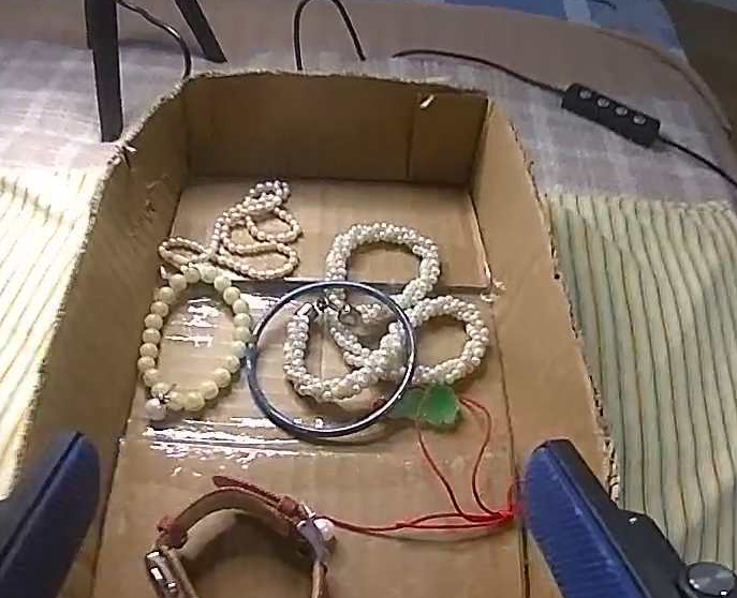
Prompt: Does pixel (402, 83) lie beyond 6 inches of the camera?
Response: yes

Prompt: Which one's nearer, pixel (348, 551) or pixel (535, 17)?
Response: pixel (348, 551)

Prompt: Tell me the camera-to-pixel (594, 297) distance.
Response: 12.4 inches

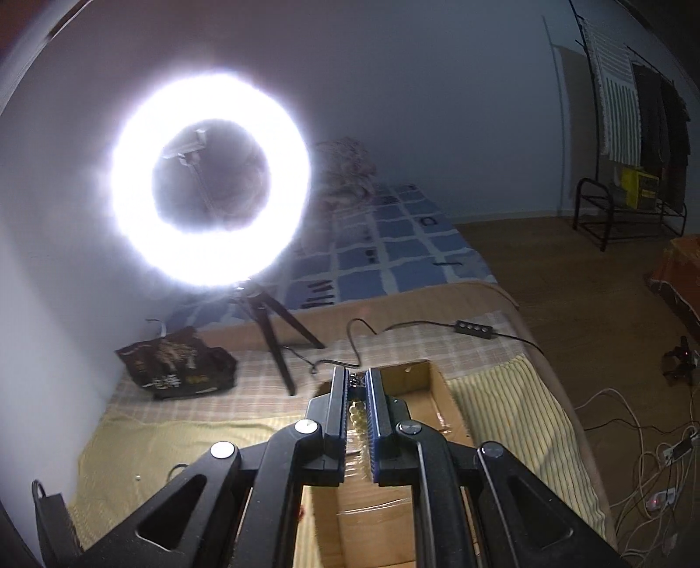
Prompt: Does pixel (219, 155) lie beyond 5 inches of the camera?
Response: yes

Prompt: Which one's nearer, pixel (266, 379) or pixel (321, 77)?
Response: pixel (266, 379)

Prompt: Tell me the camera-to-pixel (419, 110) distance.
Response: 47.3 inches

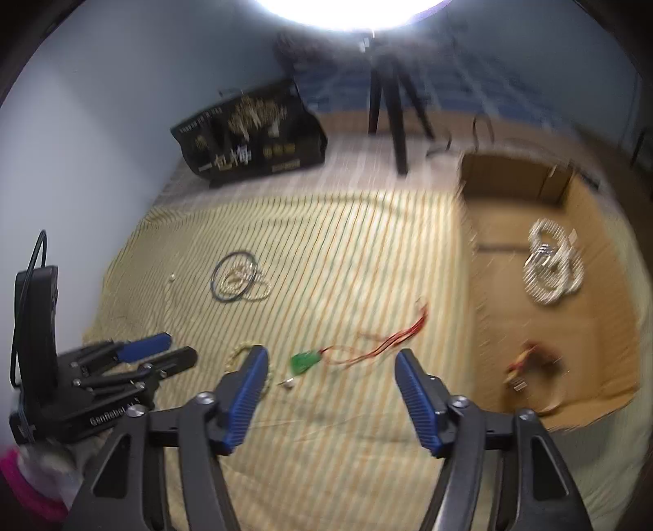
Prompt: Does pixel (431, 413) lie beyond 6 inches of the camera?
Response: no

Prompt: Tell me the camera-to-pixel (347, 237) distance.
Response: 10.8 inches

